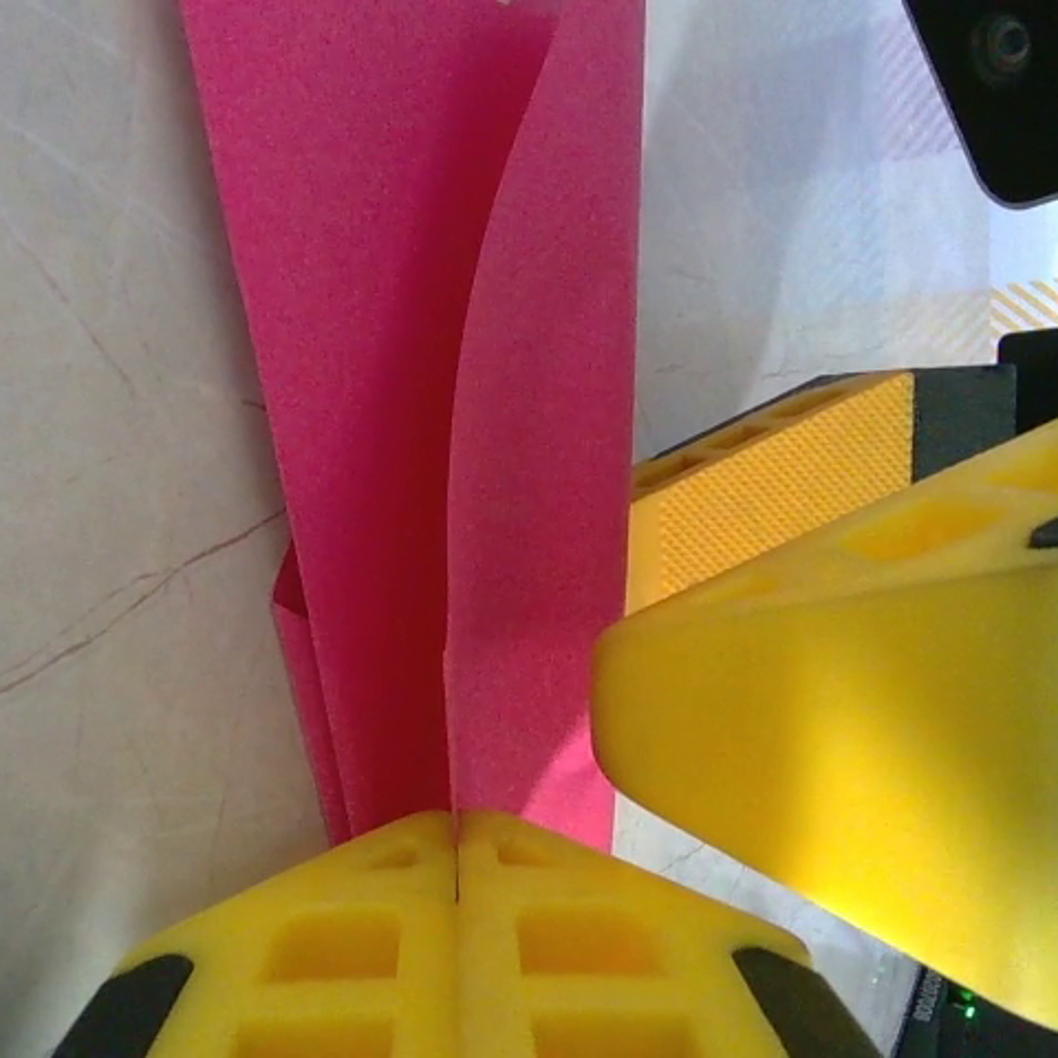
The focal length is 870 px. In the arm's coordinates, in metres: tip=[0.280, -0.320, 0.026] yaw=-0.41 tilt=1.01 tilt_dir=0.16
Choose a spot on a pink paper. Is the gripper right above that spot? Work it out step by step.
Pink paper: at (384, 192)
Spot straight below the gripper: (455, 859)
Gap right in the picture: about -0.011 m
Gap up in the picture: about 0.070 m
Picture right, in the arm's axes = (cos(yaw), sin(yaw)) = (cos(-0.41), sin(-0.41)) = (0.917, -0.399)
Picture up, in the arm's axes = (-sin(yaw), cos(yaw)) = (0.399, 0.917)
Move = gap right * picture right + gap up * picture up = -0.011 * (0.917, -0.399) + 0.070 * (0.399, 0.917) = (0.018, 0.069) m
Goal = tip + move = (0.280, -0.320) + (0.018, 0.069) = (0.298, -0.251) m
Distance to move = sqrt(0.018^2 + 0.069^2) = 0.071 m
Lined up (within 0.02 m)? 0.071 >= 0.02, so no
